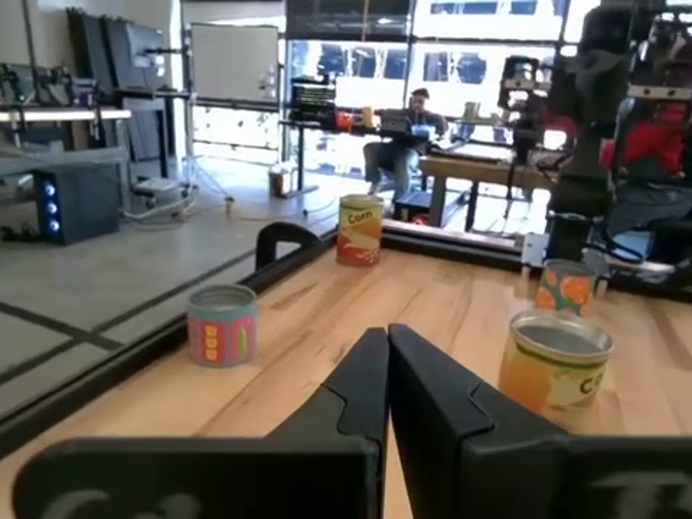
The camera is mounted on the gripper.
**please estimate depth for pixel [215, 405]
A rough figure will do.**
Maybe 0.37 metres.

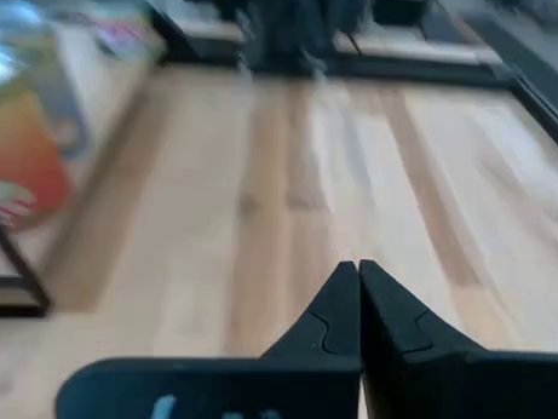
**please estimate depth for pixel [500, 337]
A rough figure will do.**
Maybe 0.27 metres.

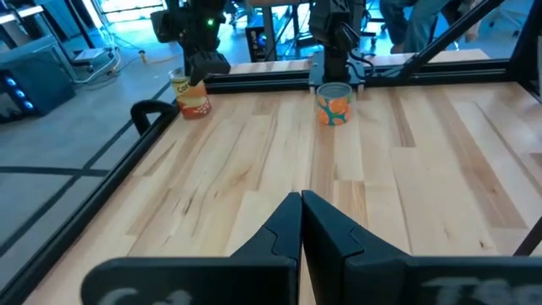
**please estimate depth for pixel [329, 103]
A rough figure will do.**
Maybe 0.49 metres.

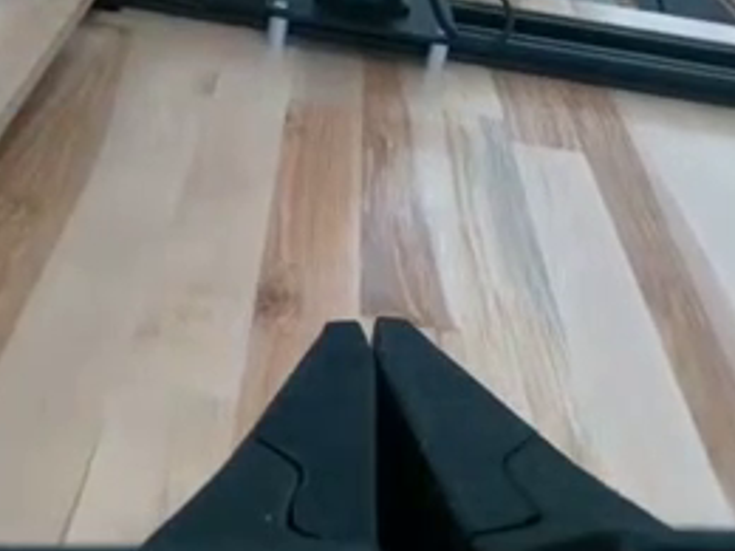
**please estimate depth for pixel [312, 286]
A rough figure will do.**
Maybe 0.39 metres.

